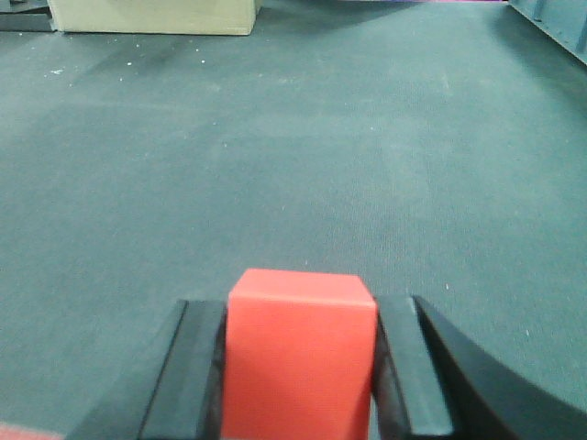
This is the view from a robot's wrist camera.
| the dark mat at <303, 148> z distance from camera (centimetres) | 64.0 |
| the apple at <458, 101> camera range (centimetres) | no apple in this image |
